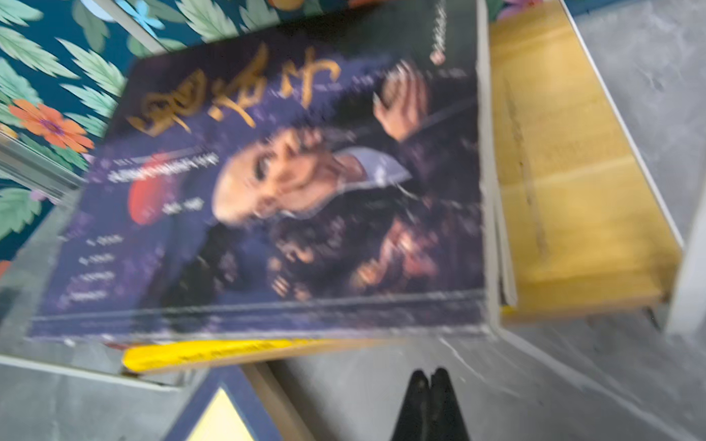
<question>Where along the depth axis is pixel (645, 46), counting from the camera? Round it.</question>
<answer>approximately 18 centimetres</answer>
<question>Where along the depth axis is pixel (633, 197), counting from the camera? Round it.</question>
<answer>approximately 12 centimetres</answer>
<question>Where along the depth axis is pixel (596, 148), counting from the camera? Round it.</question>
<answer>approximately 13 centimetres</answer>
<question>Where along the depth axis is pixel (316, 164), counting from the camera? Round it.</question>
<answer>approximately 14 centimetres</answer>
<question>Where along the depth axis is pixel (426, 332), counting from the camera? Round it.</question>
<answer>approximately 9 centimetres</answer>
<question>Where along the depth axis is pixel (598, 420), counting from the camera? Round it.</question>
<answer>approximately 12 centimetres</answer>
